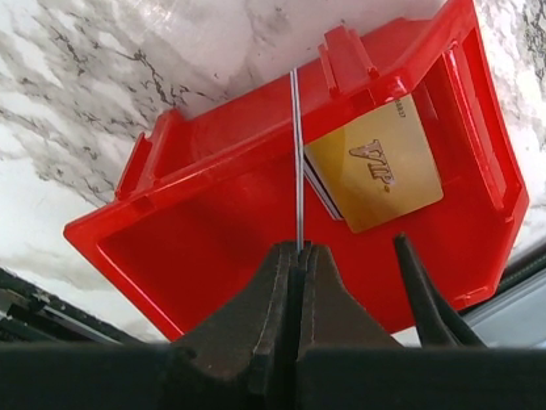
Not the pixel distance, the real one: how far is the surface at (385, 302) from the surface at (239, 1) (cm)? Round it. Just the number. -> 16
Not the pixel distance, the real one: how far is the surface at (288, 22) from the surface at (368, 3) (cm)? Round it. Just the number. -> 4
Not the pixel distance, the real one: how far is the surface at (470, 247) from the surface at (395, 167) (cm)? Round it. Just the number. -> 6
